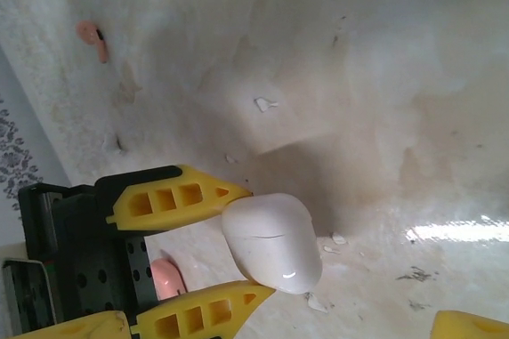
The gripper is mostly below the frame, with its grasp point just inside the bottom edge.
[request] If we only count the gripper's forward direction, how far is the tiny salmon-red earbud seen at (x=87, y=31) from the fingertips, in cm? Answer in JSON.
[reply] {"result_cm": 23.0}
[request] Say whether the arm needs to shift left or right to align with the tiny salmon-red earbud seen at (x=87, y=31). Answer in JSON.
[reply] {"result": "left"}
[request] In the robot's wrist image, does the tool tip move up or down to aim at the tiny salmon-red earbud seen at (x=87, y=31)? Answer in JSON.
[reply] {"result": "up"}
